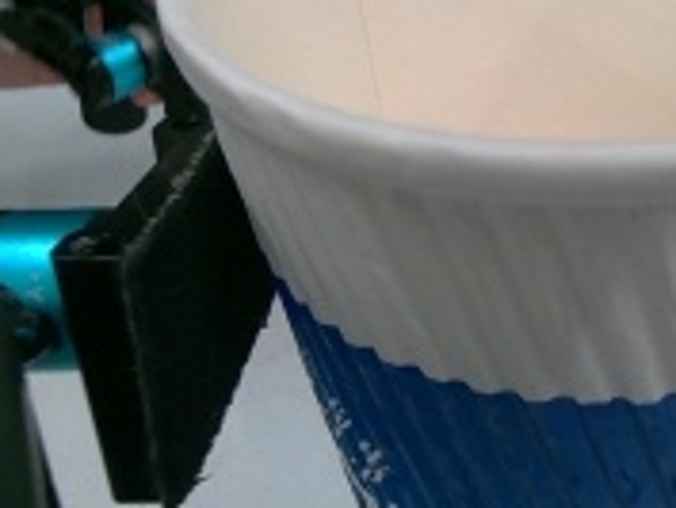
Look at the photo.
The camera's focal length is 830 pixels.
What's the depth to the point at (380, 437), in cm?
7.9
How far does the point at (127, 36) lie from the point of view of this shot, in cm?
21.2
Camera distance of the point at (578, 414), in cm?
6.3
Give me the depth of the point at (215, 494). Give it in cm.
26.5
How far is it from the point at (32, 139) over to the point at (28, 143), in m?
0.003
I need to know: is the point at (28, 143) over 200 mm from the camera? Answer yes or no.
yes
